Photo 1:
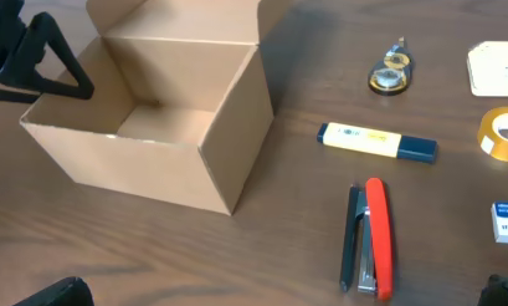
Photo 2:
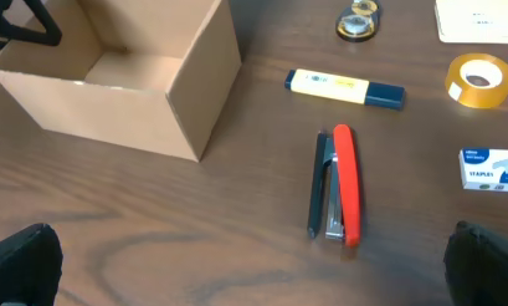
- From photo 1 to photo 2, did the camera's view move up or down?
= down
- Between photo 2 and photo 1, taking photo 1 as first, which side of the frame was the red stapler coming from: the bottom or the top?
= the bottom
